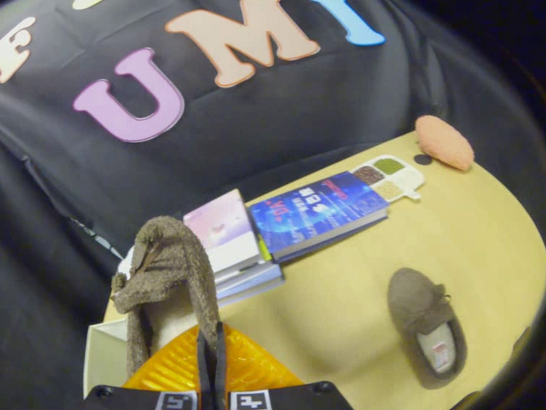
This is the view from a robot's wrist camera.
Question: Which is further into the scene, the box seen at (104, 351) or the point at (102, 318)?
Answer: The point at (102, 318).

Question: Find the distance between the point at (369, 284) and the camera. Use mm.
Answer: Approximately 382 mm.

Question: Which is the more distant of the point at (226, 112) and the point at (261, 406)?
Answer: The point at (226, 112).

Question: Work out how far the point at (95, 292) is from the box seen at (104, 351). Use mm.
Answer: Approximately 561 mm.

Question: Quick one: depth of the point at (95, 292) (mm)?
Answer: Approximately 648 mm.

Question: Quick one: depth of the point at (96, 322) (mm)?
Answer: Approximately 573 mm.

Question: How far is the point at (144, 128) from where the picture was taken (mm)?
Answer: Approximately 627 mm.

